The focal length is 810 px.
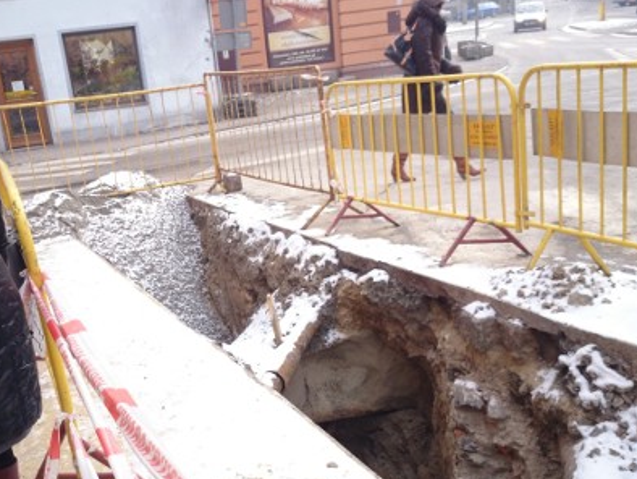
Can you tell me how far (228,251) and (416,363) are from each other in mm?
2812

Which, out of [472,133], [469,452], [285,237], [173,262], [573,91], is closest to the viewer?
[469,452]

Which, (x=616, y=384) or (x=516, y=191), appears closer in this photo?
(x=616, y=384)

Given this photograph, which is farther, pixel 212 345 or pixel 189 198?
pixel 189 198

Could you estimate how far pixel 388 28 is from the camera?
24444 millimetres

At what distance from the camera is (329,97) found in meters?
7.04

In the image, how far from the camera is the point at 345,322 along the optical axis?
5.71 metres

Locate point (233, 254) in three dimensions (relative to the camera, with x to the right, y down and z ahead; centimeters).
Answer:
(-81, 15, 769)

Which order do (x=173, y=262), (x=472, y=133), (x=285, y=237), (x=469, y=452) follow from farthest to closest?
(x=173, y=262) → (x=285, y=237) → (x=472, y=133) → (x=469, y=452)

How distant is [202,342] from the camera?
492 centimetres

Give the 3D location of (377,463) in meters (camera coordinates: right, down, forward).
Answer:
(0.43, 1.64, 5.88)

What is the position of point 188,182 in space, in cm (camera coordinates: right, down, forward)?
(-160, -71, 989)

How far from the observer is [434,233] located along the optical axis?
621 cm

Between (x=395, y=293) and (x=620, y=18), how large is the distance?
148ft

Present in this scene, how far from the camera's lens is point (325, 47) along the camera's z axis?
2452cm

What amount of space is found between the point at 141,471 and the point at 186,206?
242 inches

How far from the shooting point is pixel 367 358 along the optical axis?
577 centimetres

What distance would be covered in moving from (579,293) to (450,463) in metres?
1.24

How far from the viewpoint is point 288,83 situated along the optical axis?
8.25m

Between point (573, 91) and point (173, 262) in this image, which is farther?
point (573, 91)

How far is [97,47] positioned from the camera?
18.0 metres

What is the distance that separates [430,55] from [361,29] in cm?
1704

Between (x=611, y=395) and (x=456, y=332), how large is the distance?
1.15 meters
